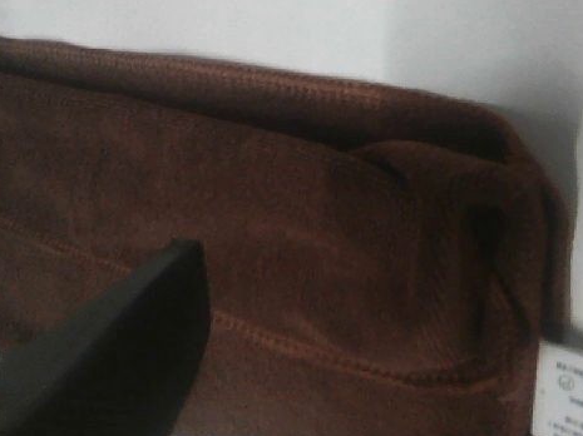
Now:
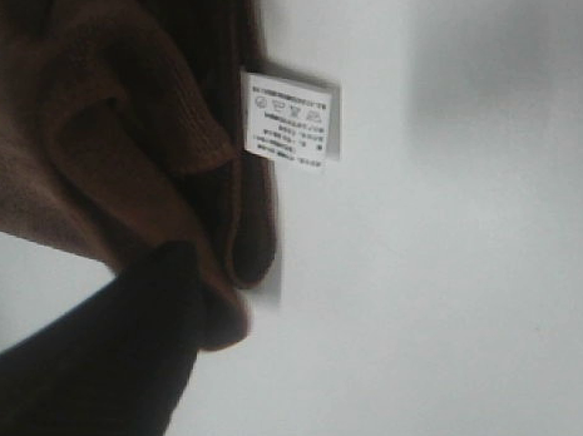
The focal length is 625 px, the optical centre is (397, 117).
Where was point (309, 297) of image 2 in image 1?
out of view
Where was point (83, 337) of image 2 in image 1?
on the gripper
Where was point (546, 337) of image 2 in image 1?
out of view
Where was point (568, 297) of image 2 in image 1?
out of view
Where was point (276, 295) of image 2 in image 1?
out of view
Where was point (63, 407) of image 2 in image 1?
on the gripper
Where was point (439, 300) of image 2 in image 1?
out of view
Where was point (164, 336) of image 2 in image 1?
on the gripper
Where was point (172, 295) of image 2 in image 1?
on the gripper
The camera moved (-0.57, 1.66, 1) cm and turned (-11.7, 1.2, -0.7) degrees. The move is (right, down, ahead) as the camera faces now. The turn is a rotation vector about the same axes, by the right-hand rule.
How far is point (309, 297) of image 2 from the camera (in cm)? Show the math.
Same point in image 1: out of view, so can't triangulate
Estimated depth ≈ 21.3 cm
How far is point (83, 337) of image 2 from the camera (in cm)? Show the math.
Same point in image 1: it moves with the camera, so can't triangulate
Estimated depth ≈ 8.4 cm
